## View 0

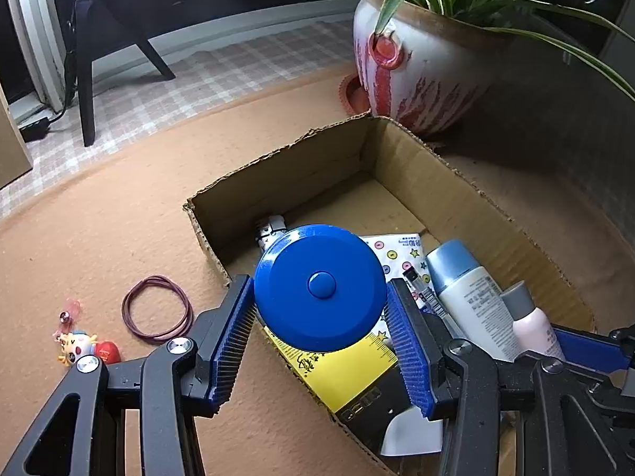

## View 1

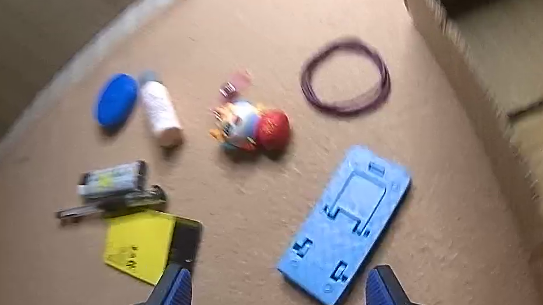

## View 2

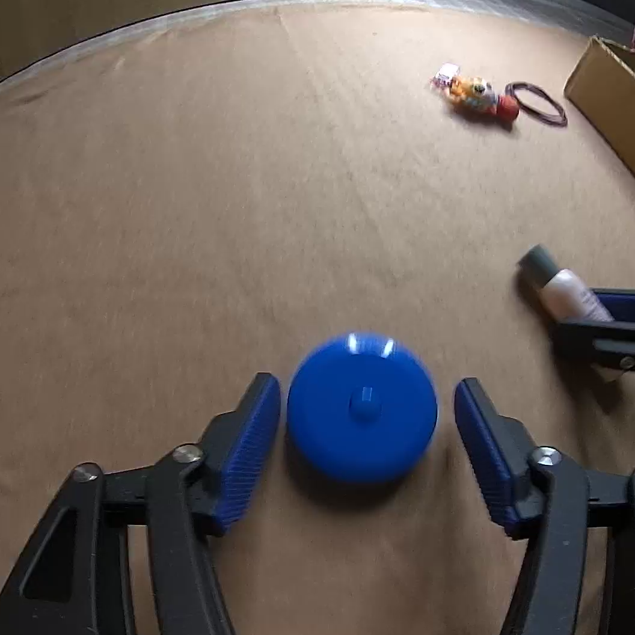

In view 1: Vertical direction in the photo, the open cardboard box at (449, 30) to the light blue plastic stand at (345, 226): down.
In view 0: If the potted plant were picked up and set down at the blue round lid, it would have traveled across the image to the left.
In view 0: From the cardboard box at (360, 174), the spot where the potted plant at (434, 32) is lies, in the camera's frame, 2.1 inches to the right, 4.3 inches up and 2.7 inches back.
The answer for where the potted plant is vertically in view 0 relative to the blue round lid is up.
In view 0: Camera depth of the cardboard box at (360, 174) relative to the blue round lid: farther.
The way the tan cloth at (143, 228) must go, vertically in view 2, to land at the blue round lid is down.
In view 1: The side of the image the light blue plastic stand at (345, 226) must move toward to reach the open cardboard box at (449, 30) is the right.
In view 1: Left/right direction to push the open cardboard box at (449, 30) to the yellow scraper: left.
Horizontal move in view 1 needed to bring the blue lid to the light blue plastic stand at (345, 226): right.
